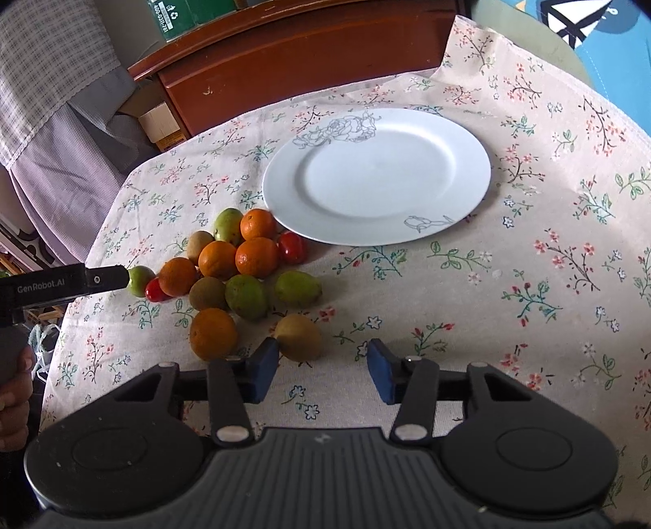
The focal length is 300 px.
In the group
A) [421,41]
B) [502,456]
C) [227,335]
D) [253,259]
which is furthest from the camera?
[421,41]

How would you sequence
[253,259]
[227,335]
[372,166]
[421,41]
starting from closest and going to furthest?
[227,335] → [253,259] → [372,166] → [421,41]

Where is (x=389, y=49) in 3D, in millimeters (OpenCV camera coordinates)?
(91, -299, 316)

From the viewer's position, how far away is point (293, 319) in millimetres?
168

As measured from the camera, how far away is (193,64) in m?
0.312

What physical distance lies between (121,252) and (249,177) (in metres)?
0.178

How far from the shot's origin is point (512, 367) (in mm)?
136

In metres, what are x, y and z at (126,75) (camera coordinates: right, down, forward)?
(-0.455, -0.464, 0.483)

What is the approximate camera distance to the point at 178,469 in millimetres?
43

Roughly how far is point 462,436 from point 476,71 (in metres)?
0.415

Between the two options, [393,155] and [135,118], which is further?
[135,118]

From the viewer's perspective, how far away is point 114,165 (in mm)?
489

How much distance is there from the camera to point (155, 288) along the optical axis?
22.4 centimetres

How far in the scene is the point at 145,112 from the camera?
50.0 centimetres

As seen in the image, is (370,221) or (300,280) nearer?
(300,280)

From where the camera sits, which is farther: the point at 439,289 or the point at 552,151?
the point at 552,151

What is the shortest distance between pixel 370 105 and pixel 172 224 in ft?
0.872

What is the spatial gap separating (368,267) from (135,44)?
2.885 ft

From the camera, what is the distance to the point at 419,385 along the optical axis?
0.253 ft

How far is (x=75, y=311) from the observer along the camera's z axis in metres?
0.261

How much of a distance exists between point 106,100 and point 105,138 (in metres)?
0.086

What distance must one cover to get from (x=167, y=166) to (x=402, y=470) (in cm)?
46.5

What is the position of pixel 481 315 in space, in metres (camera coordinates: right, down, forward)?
(0.094, 0.025, 0.160)
